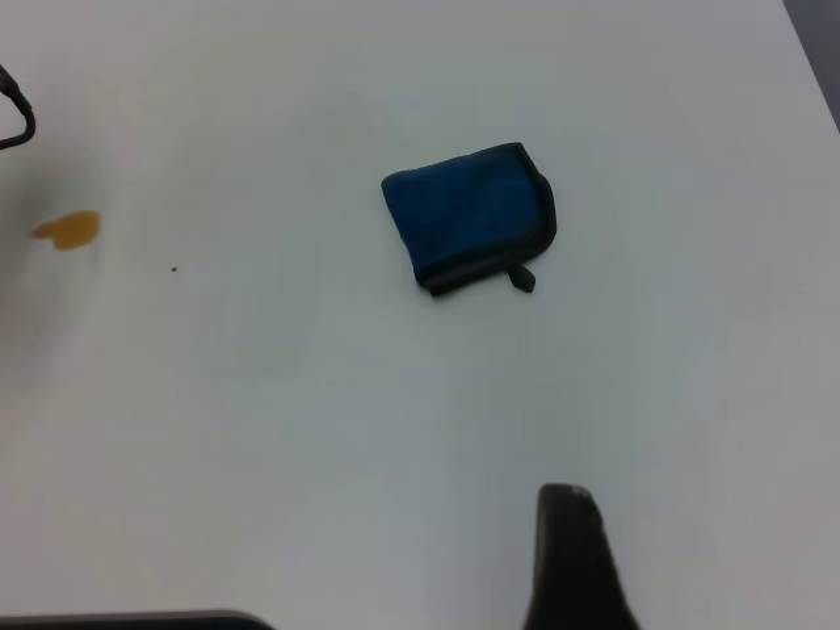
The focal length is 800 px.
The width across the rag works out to 113mm.
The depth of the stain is 605mm.
